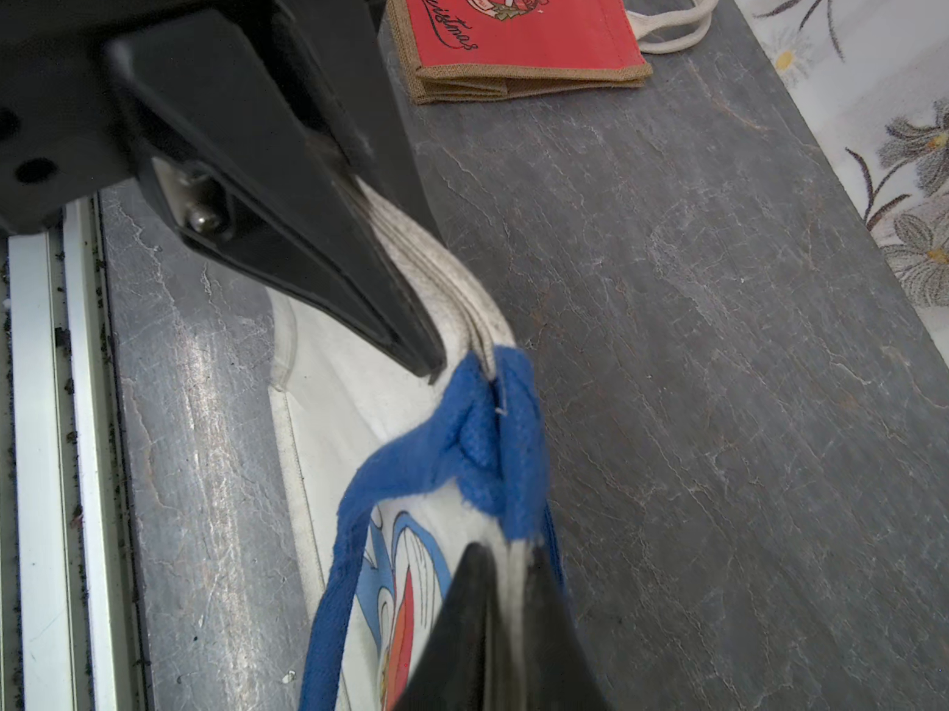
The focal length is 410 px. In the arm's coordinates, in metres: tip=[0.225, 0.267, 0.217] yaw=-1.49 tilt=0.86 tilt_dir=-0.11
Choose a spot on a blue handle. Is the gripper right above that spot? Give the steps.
Blue handle: at (490, 435)
Going straight down, the gripper lands at: (498, 570)
Error right in the image ~ -0.005 m
Error up in the image ~ 0.026 m
Image right, in the arm's axes = (cos(yaw), sin(yaw)) = (cos(-1.49), sin(-1.49)) = (0.081, -0.997)
Image up, in the arm's axes = (-sin(yaw), cos(yaw)) = (0.997, 0.081)
Move = error right * image right + error up * image up = -0.005 * (0.081, -0.997) + 0.026 * (0.997, 0.081) = (0.026, 0.007) m
Goal = tip + move = (0.225, 0.267) + (0.026, 0.007) = (0.251, 0.274) m
Distance to move = sqrt(0.026**2 + 0.007**2) = 0.027 m
Lined up (within 0.02 m)? 0.027 >= 0.02, so no
